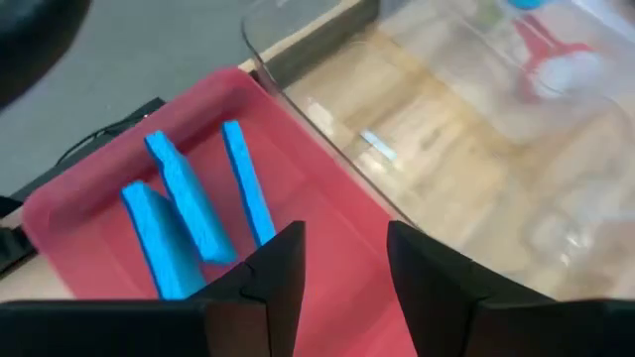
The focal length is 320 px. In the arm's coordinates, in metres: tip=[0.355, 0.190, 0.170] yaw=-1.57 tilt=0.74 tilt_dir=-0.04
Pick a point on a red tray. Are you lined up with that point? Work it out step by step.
Red tray: at (327, 249)
Spot straight below the gripper: (324, 283)
Offset right in the image ≈ 0.002 m
Offset up in the image ≈ 0.029 m
Image right, in the arm's axes = (cos(yaw), sin(yaw)) = (cos(-1.57), sin(-1.57)) = (0.001, -1.000)
Image up, in the arm's axes = (-sin(yaw), cos(yaw)) = (1.000, 0.001)
Move = offset right * image right + offset up * image up = 0.002 * (0.001, -1.000) + 0.029 * (1.000, 0.001) = (0.029, -0.002) m
New position = tip + move = (0.355, 0.190) + (0.029, -0.002) = (0.384, 0.188) m
Length of the move = sqrt(0.029^2 + (-0.002)^2) = 0.029 m
Lined up (within 0.02 m)? 0.029 >= 0.02, so no
